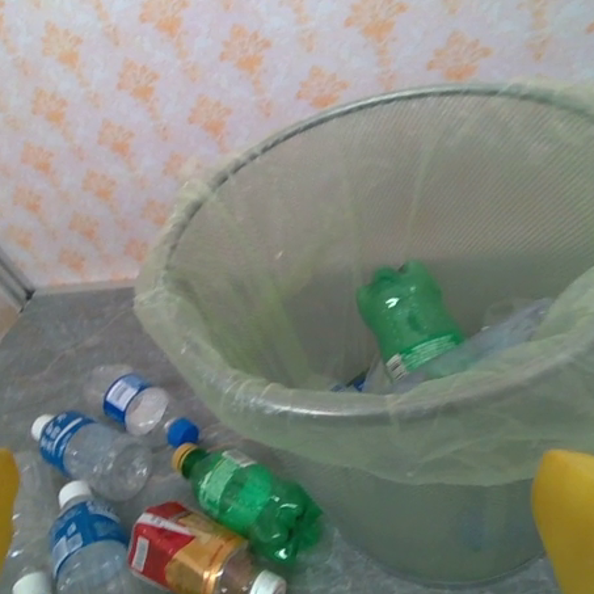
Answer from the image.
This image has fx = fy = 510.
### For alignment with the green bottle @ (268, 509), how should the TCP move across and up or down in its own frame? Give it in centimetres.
Left 0.6 centimetres / down 27.1 centimetres.

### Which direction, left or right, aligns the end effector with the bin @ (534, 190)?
Right.

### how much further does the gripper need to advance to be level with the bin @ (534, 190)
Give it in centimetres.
25.7 centimetres.

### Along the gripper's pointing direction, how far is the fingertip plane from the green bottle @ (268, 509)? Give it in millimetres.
220 millimetres.

